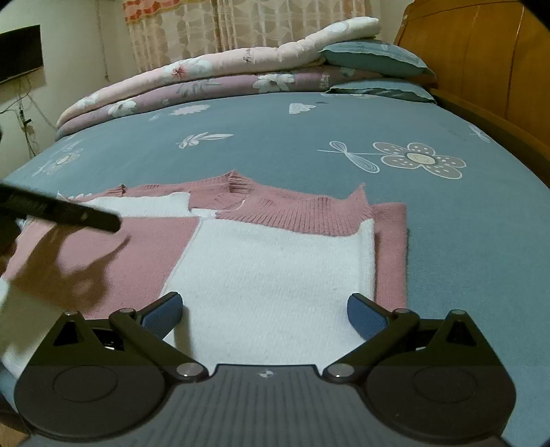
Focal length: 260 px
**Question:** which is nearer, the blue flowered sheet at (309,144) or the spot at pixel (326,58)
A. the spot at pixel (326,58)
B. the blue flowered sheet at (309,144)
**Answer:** B.

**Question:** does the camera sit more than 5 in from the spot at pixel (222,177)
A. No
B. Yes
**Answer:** B.

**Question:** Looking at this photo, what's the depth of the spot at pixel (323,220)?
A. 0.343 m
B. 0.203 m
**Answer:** B.

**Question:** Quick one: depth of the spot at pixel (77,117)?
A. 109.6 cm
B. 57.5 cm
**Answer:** A.

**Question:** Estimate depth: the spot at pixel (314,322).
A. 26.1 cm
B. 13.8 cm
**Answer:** B.

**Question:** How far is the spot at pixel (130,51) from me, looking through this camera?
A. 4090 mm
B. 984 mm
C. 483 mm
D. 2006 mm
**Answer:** D.

